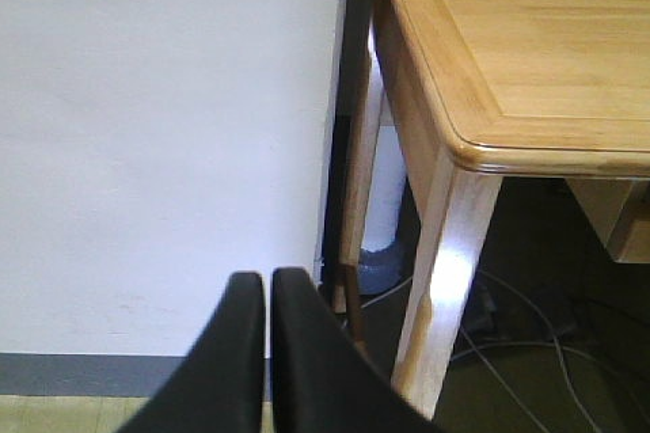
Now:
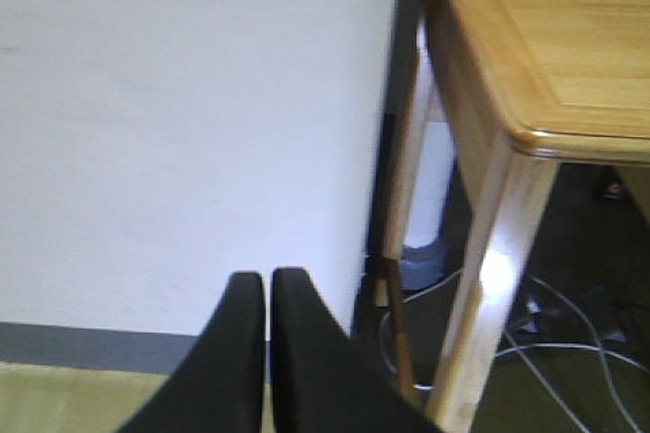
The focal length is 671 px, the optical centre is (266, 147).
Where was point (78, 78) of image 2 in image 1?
[9, 95]
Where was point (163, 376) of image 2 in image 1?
[119, 397]
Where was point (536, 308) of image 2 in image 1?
[494, 307]
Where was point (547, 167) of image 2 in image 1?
[491, 181]
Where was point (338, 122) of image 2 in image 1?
[286, 133]
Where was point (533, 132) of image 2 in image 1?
[475, 147]
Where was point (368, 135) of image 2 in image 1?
[317, 144]
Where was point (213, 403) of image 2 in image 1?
on the gripper
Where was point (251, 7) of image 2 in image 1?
[190, 17]
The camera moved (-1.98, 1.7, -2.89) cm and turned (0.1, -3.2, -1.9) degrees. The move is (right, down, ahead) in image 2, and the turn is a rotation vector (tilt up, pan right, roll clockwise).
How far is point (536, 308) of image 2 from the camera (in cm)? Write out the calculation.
Same point in image 1: (494, 307)
Lens distortion: small
With the camera's turn undone = (494, 307) rotated by (-0.1, 3.2, 1.9) degrees = (531, 320)
Shift in y = 320 - 308 = 12 px
Pixels from centre = 320 - 147 = 173 px
Depth = (focal length * move down - pixels from centre * move ahead) / shift = (671 * 1.7 - 173 * (-2.89)) / 12 = (1140.7 - (-499.97)) / 12 = 1640.67 / 12 = 136.7 cm
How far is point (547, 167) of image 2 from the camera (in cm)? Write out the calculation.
Same point in image 1: (491, 181)
Lens distortion: small
With the camera's turn undone = (491, 181) rotated by (-0.1, 3.2, 1.9) degrees = (532, 191)
Shift in y = 191 - 167 = 24 px
Pixels from centre = 191 - 147 = 44 px
Depth = (focal length * move down - pixels from centre * move ahead) / shift = (671 * 1.7 - 44 * (-2.89)) / 24 = (1140.7 - (-127.16)) / 24 = 1267.86 / 24 = 52.8 cm
